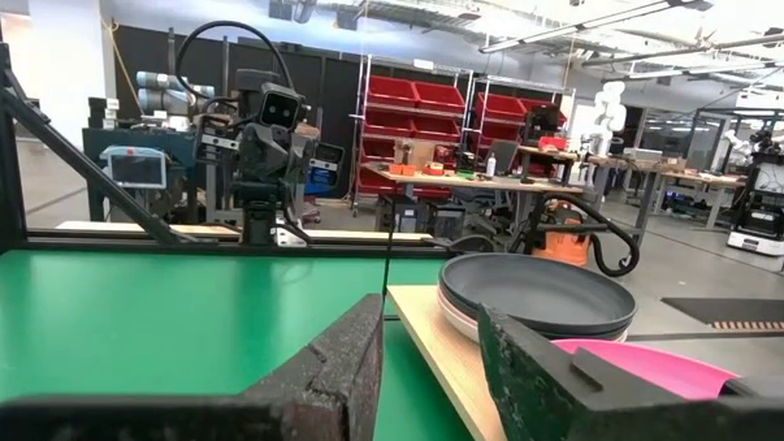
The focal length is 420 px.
1. how much do we shift the wrist sideways to center the fingers on the light pink plate near (x=689, y=377)
(Unit: centimeters) Return JSON. Count right as positive.
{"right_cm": 22}
2. Distance the end effector must still advance to draw level with the light pink plate near (x=689, y=377), in centimeters? Return JSON.
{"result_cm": 16}
3. How far left or right of the fingertips is the dark grey plate near (x=568, y=301), in centimeters? Return JSON. Count right as positive.
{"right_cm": 19}
4. Along the gripper's pointing direction, how far is the fingertip plane from the dark grey plate near (x=568, y=301), in centimeters? Return JSON.
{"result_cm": 31}
